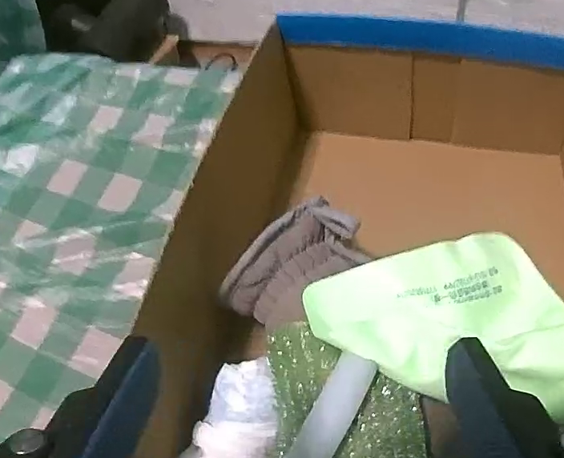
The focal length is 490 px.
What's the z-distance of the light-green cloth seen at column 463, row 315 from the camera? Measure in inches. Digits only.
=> 8.5
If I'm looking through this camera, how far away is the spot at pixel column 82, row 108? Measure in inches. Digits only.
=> 17.2
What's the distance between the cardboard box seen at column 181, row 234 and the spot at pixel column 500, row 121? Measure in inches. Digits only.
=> 9.6
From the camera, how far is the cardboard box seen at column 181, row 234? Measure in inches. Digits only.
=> 9.0
